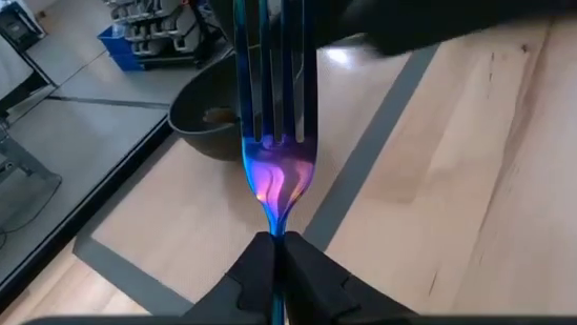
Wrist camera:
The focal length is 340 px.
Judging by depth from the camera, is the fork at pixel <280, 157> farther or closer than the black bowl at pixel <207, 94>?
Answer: closer
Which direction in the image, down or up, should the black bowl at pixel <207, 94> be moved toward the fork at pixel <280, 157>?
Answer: down
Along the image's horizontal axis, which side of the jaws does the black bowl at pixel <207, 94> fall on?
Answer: left
